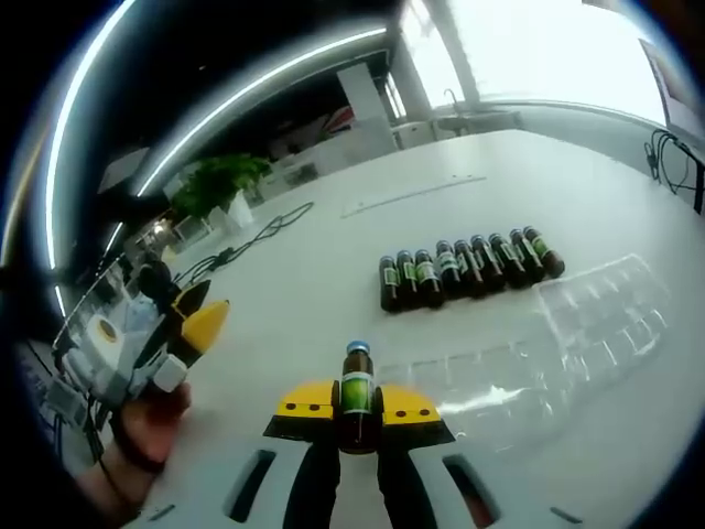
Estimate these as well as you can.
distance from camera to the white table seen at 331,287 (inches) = 11
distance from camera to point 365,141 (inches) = 43
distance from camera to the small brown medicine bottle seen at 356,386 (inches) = 4
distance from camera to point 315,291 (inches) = 11
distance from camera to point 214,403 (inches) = 7
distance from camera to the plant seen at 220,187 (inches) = 25
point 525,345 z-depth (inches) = 5
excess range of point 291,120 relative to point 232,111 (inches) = 33
